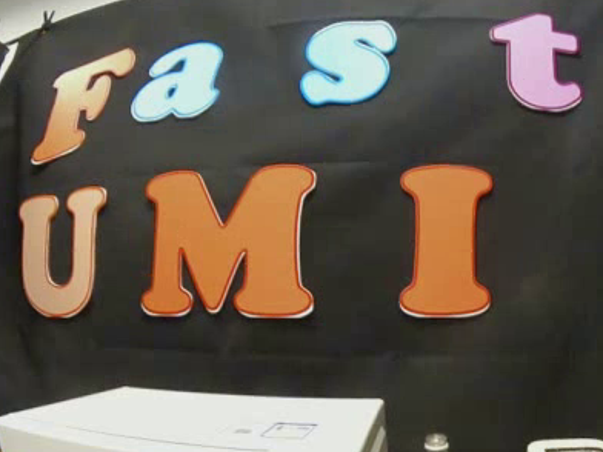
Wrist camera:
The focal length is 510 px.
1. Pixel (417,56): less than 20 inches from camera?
no
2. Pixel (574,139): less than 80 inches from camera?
yes
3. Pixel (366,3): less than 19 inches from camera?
no
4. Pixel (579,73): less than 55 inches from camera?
yes
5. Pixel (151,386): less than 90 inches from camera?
yes
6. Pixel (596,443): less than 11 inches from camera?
no
